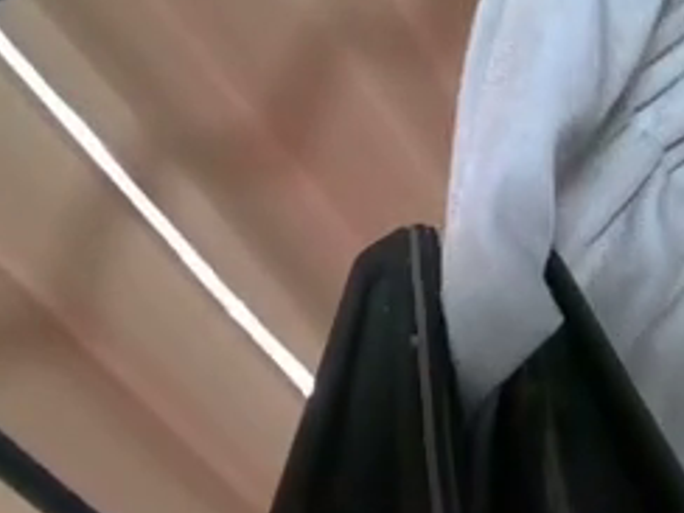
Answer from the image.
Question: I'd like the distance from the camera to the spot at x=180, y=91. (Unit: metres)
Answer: 0.703

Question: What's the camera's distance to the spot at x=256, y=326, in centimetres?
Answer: 76.3

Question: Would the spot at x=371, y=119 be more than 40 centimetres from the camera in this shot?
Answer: Yes.

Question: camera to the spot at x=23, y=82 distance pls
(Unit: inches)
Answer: 25.4

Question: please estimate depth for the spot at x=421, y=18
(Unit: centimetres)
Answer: 74.4

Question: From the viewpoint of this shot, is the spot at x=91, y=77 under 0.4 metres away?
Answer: No.

